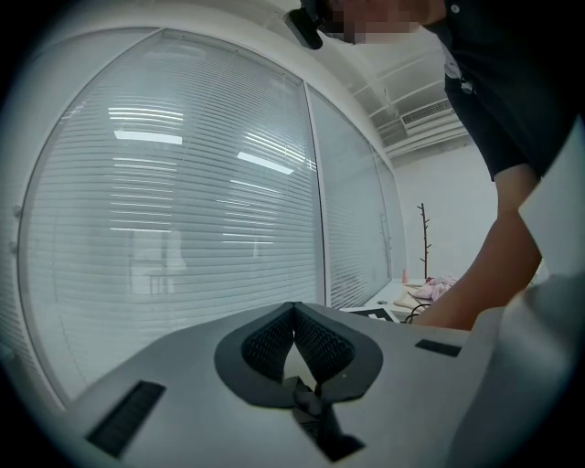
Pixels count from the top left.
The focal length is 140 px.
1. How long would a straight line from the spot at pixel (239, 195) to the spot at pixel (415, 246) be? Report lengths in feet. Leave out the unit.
8.3
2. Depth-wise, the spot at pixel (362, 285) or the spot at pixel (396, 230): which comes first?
spot at pixel (362, 285)
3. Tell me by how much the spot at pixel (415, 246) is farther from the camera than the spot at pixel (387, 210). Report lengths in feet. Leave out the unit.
1.5
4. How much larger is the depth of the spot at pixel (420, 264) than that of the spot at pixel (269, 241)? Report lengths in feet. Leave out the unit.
4.1
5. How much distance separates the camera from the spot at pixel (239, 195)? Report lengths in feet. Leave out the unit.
1.3
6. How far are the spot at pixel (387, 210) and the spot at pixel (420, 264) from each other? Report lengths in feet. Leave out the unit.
4.2
